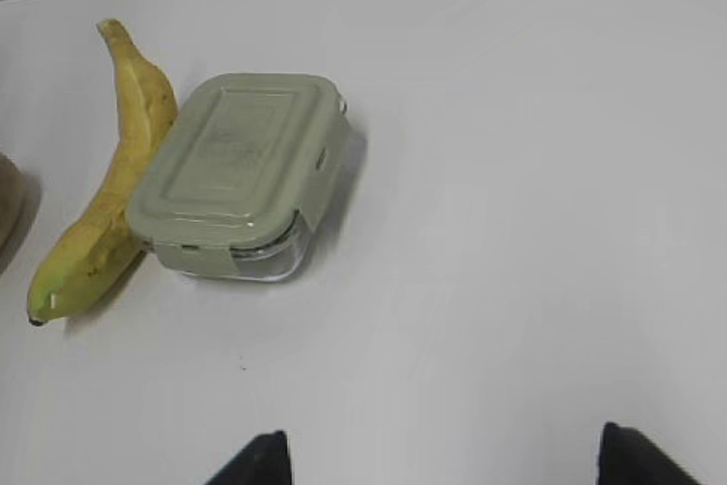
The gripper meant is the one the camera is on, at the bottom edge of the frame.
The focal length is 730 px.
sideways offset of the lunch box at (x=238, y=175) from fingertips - 0.109 m left
